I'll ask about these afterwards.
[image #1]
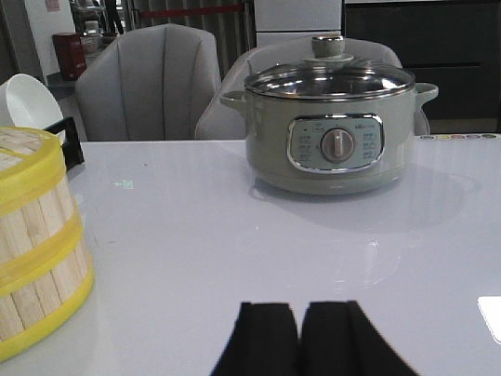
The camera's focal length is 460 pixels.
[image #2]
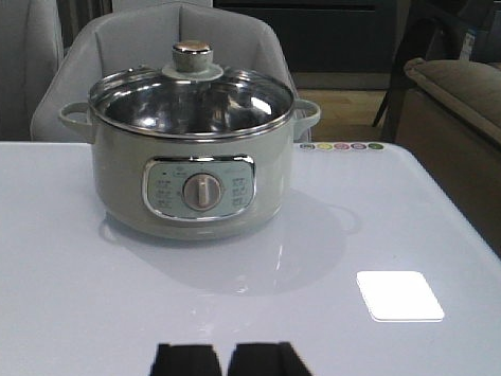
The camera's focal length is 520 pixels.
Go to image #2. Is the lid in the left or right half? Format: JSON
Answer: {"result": "left"}
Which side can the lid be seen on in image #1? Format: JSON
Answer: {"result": "right"}
